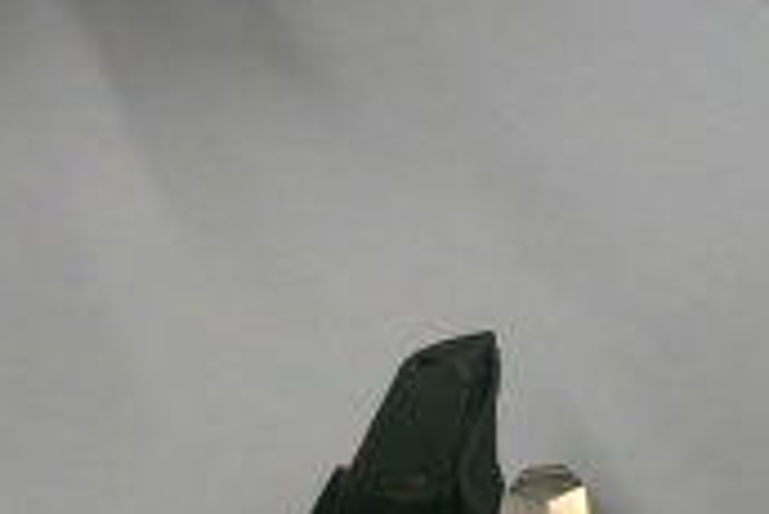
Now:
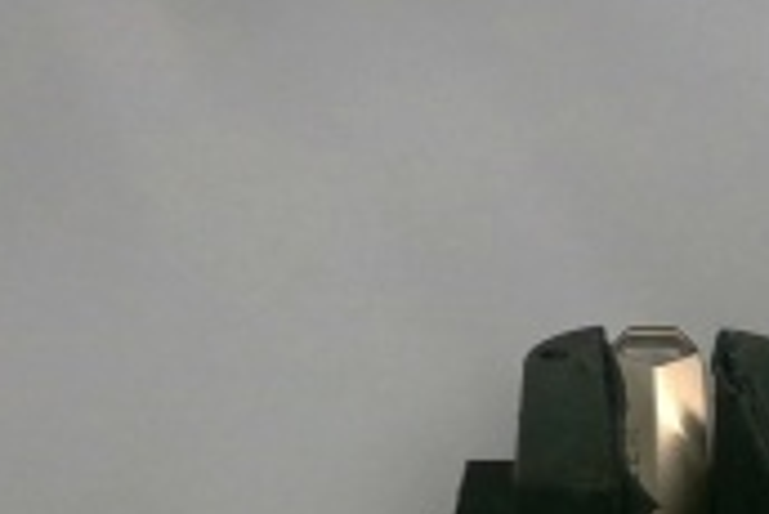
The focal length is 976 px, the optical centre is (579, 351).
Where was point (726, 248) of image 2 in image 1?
[627, 395]
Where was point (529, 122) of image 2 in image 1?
[463, 291]
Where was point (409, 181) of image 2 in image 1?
[360, 347]
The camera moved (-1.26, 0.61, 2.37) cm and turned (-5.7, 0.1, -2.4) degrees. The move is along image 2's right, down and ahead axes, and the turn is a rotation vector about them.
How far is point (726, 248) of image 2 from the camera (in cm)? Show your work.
In image 1: (627, 395)
Lens distortion: small
With the camera's turn undone = (627, 395) rotated by (5.7, -0.1, 2.4) degrees = (625, 300)
Shift in x = 625 − 726 = -101 px
Pixels from centre = 625 − 579 = 46 px
Depth = (focal length × move right − pixels from centre × move ahead) / shift = (976 × (-1.26) − 46 × 2.37) / (-101) = (-1229.76 − 109.02) / (-101) = -1338.78 / (-101) = 13.3 cm
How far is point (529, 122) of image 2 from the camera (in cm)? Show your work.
In image 1: (463, 291)
Lens distortion: small
With the camera's turn undone = (463, 291) rotated by (5.7, -0.1, 2.4) degrees = (465, 188)
Shift in y = 188 − 122 = 66 px
Pixels from centre = 188 − 351 = -163 px
Depth = (focal length × move down − pixels from centre × move ahead) / shift = (976 × 0.61 − (-163) × 2.37) / 66 = (595.36 − (-386.31)) / 66 = 981.67 / 66 = 14.9 cm
